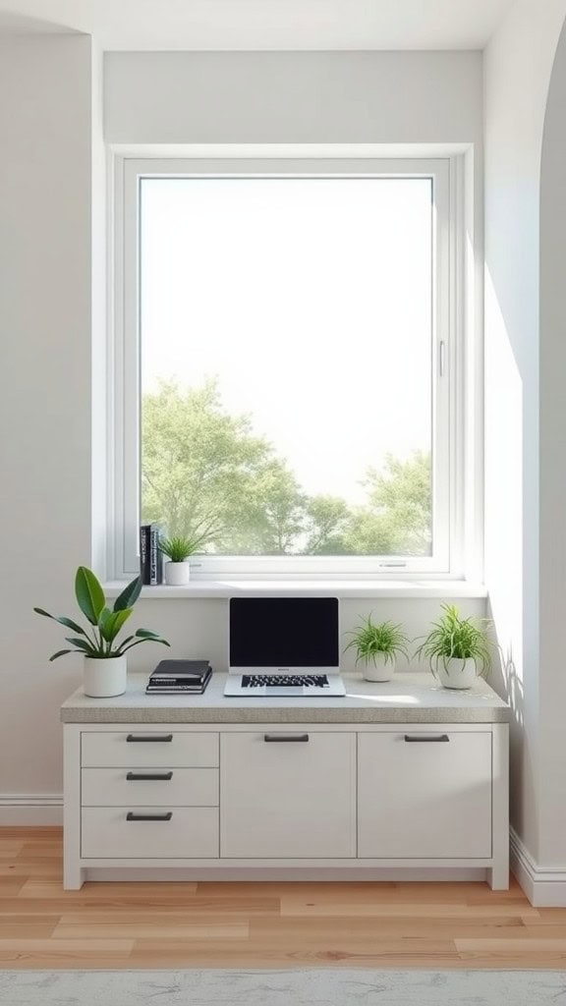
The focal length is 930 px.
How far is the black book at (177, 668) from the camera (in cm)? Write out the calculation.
Edge pixels: (154, 669), (211, 671)
True size ≈ 18.7 cm
Size in pixels = √((211 - 154)² + (671 - 669)²) = 57 px
Depth = focal length × true size / size in pixels = 930 × 18.7 / 57 = 305.1 cm
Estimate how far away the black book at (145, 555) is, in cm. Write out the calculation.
Edge pixels: (145, 524), (144, 585)
True size ≈ 21.8 cm
Size in pixels = √((145 - 144)² + (585 - 524)²) = 61 px
Depth = focal length × true size / size in pixels = 930 × 21.8 / 61 = 332.4 cm
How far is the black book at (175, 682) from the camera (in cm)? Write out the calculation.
Edge pixels: (146, 688), (211, 678)
True size ≈ 21.0 cm
Size in pixels = √((211 - 146)² + (688 - 678)²) = 66 px
Depth = focal length × true size / size in pixels = 930 × 21.0 / 66 = 295.9 cm
